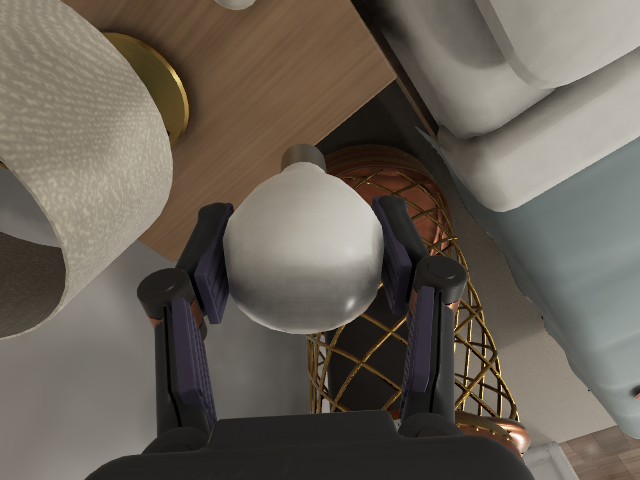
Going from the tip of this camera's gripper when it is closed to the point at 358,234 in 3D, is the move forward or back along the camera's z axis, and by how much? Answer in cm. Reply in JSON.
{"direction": "back", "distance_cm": 3.5}

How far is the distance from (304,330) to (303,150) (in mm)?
98

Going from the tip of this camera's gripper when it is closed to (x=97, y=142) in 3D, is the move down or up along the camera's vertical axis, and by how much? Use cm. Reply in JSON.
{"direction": "up", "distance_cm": 6.2}

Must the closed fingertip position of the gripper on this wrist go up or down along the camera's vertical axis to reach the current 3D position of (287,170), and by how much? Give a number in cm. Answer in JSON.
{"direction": "up", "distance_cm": 3.1}

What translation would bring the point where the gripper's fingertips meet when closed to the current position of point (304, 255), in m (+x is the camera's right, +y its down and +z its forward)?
(0.002, 0.005, -0.041)

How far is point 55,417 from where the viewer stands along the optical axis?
53.6 cm

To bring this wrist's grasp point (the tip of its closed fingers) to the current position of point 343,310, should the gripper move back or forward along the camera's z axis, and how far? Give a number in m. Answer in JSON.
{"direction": "back", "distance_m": 0.033}

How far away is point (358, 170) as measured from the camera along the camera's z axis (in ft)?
2.969

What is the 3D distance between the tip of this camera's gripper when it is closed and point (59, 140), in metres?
0.160

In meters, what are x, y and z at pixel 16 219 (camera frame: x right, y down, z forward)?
(-0.596, -0.040, 0.655)

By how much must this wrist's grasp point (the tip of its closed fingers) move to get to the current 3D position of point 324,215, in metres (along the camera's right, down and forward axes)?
(0.008, -0.007, -0.038)

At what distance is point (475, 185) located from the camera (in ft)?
1.789

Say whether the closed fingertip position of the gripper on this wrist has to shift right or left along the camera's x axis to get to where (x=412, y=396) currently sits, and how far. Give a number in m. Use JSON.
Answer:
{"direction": "right", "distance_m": 0.028}

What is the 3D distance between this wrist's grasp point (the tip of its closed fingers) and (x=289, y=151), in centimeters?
6.1

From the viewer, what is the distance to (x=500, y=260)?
1.408 metres

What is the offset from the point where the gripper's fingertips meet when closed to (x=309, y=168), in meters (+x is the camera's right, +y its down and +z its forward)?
(0.002, -0.031, 0.011)

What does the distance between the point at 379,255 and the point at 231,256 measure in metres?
0.048

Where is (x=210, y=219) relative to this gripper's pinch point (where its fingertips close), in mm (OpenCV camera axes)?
(-35, -7, -10)

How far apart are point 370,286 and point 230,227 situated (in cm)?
5.0

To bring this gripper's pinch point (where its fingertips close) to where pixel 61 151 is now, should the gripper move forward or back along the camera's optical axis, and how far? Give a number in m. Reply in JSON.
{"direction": "forward", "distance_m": 0.052}
